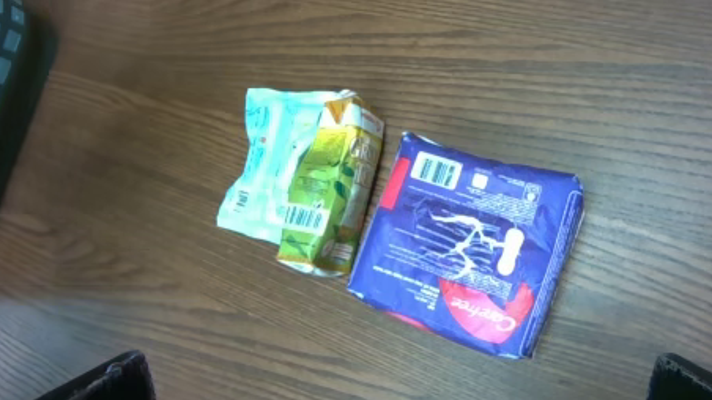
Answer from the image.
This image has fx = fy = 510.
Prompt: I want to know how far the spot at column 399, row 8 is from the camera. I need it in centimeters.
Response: 44.0

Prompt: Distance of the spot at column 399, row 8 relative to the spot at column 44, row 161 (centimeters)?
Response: 42.7

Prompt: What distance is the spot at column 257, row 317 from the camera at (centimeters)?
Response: 44.6

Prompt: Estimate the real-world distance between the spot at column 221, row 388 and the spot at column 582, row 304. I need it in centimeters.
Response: 30.4

